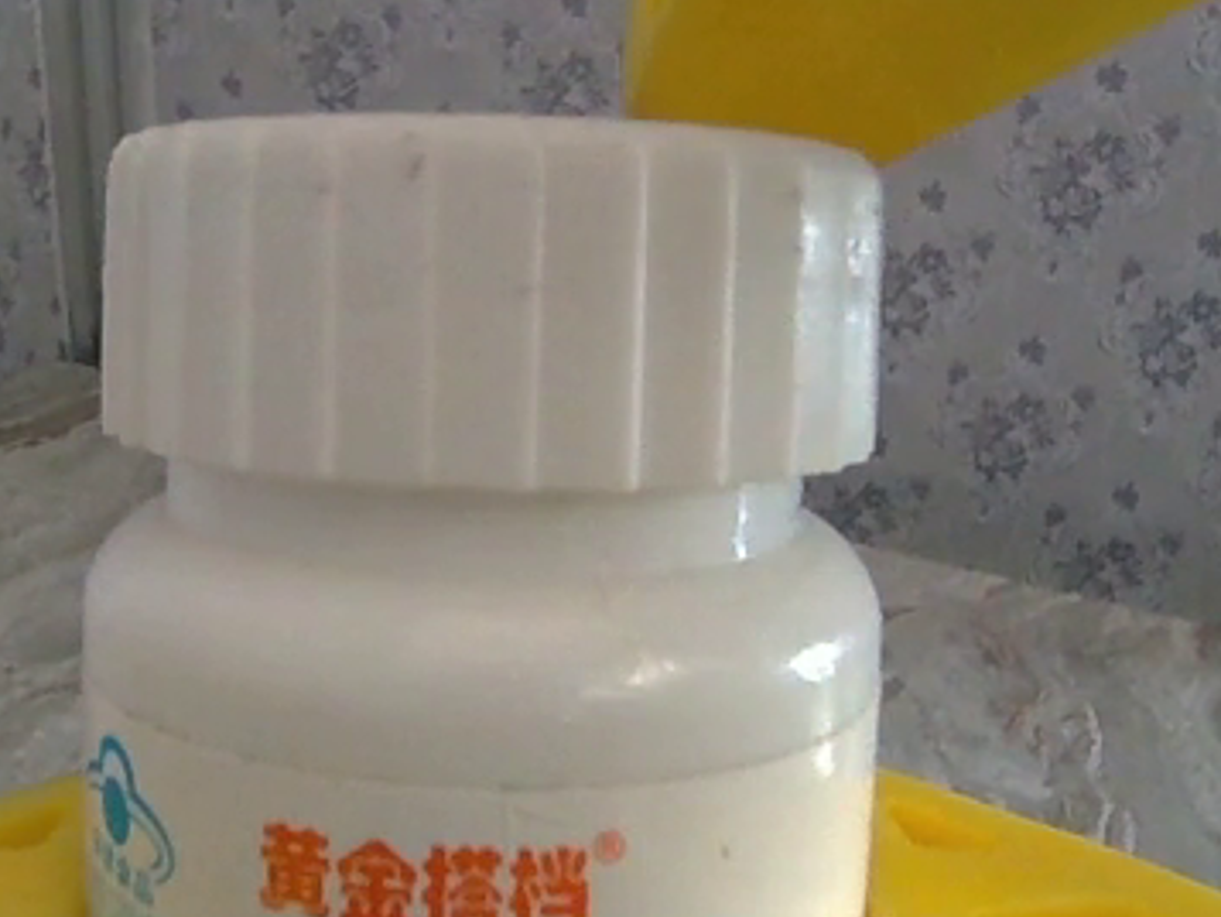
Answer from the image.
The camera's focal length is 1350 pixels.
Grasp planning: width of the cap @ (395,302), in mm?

15 mm

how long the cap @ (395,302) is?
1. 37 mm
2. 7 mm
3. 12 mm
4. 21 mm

1

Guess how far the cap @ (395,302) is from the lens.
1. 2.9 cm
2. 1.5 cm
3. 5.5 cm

3

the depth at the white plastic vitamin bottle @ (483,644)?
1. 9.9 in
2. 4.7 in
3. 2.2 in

3

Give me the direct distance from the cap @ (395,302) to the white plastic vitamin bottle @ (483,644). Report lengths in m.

0.015 m

